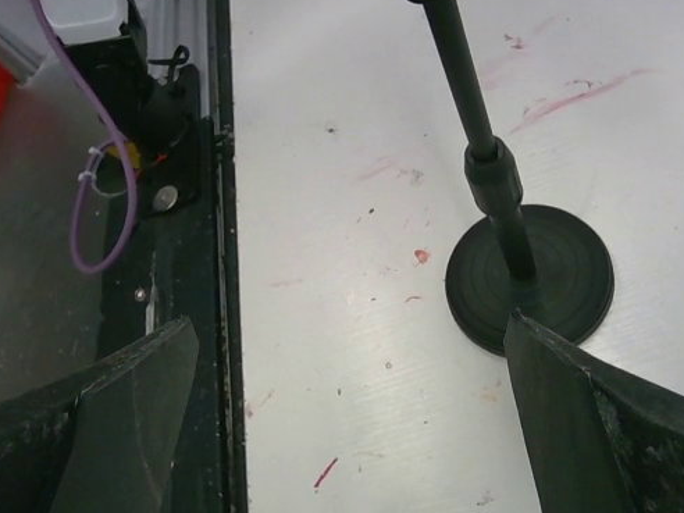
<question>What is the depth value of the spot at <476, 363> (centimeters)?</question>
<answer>35.6 cm</answer>
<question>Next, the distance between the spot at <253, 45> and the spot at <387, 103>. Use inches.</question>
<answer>8.3 in</answer>
